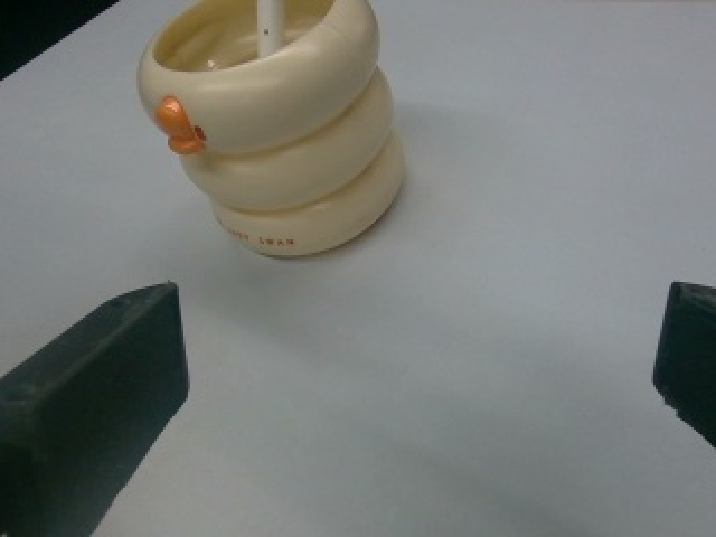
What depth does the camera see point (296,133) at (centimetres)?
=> The depth of point (296,133) is 18 cm.
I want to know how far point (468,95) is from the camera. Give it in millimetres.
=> The camera is separated from point (468,95) by 293 mm.
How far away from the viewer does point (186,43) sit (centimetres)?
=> Point (186,43) has a depth from the camera of 22 cm.
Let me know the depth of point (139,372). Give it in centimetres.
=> The depth of point (139,372) is 8 cm.
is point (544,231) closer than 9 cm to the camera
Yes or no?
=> No
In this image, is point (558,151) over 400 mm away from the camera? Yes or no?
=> No
